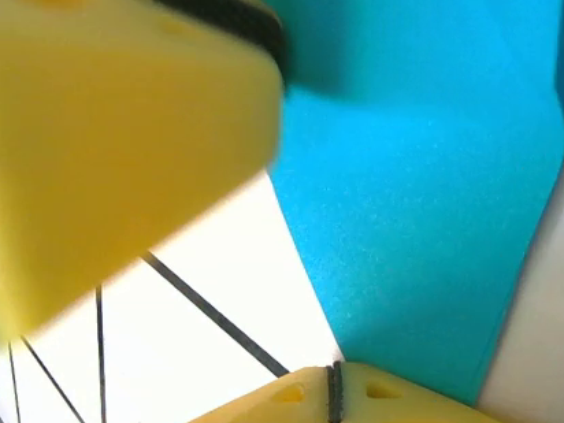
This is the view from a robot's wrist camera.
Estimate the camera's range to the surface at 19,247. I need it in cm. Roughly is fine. roughly 5 centimetres
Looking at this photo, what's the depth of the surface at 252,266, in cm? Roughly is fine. roughly 11 centimetres
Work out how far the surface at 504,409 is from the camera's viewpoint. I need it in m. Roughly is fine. roughly 0.07 metres
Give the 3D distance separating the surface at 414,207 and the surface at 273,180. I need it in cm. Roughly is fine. roughly 3 centimetres
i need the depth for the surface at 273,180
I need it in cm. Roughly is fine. roughly 10 centimetres
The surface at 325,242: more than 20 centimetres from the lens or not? no
